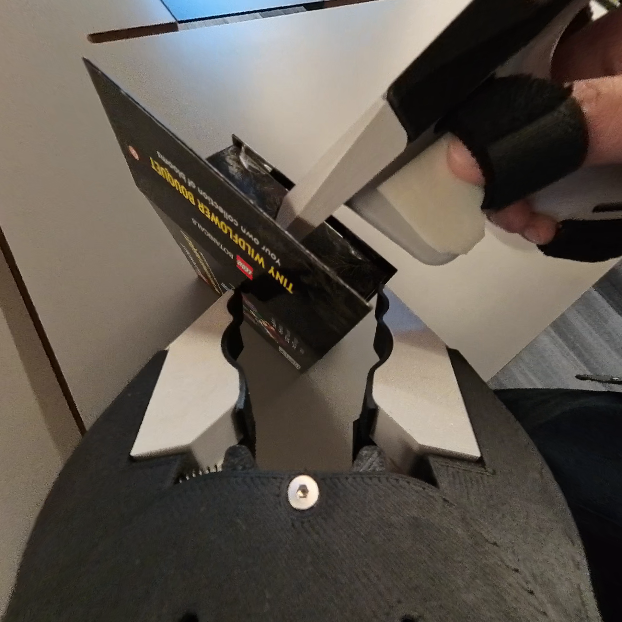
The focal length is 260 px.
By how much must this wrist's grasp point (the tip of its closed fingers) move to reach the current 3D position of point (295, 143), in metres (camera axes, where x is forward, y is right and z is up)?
(0.168, -0.018, 0.192)

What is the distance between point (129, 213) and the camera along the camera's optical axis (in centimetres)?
25.5

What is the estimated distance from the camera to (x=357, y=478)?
0.171 feet

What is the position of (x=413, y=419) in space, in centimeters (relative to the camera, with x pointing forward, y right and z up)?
(6.7, 2.6, -2.8)

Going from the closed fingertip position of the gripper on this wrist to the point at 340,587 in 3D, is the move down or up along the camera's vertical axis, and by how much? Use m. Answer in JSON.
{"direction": "down", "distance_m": 0.056}

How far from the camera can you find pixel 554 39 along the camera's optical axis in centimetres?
7.2

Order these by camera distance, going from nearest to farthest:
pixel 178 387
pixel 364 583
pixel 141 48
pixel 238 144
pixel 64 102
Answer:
1. pixel 364 583
2. pixel 178 387
3. pixel 238 144
4. pixel 64 102
5. pixel 141 48

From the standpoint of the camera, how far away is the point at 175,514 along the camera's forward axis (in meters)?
0.047

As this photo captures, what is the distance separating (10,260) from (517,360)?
1491mm

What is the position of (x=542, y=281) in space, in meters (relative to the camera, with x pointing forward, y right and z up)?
(0.307, 0.273, 0.035)

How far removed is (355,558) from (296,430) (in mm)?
182

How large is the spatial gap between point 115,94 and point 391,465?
15.5cm

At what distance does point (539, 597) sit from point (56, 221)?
1.181ft

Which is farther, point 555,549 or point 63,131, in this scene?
point 63,131

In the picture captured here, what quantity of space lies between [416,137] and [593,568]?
0.292m

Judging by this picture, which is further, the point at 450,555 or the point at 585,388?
the point at 585,388

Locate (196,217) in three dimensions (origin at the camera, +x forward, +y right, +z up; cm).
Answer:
(12.8, -5.6, 4.6)

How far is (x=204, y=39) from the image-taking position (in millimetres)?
360

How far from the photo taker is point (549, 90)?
6.8cm

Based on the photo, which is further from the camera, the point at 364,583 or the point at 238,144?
the point at 238,144

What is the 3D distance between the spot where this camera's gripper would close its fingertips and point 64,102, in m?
0.371

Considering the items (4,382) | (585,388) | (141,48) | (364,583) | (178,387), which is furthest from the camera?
(585,388)

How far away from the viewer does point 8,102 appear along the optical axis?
276 millimetres

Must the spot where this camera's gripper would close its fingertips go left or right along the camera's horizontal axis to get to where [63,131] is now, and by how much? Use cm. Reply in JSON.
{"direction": "left", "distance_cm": 26.0}

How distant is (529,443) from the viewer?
62mm

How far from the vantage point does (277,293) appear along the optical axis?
0.127m
